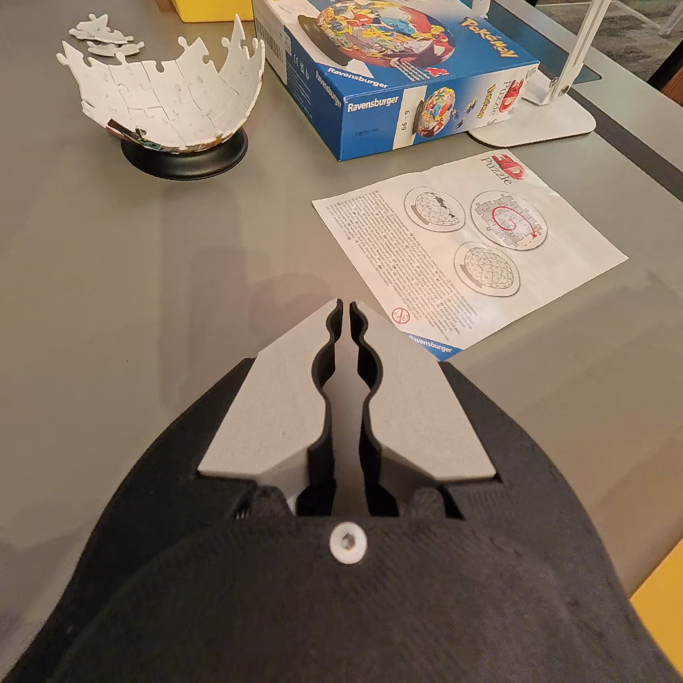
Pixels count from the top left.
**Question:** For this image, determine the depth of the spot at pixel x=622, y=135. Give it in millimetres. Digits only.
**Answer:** 324

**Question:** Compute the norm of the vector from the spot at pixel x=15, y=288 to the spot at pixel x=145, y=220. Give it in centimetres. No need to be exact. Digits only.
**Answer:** 8

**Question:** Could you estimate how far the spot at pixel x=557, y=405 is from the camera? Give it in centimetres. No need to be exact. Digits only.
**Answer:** 18

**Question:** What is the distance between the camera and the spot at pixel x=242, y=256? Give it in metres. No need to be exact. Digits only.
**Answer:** 0.20

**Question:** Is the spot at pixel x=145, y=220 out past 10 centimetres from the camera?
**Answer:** yes

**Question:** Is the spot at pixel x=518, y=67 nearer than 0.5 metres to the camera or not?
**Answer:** yes

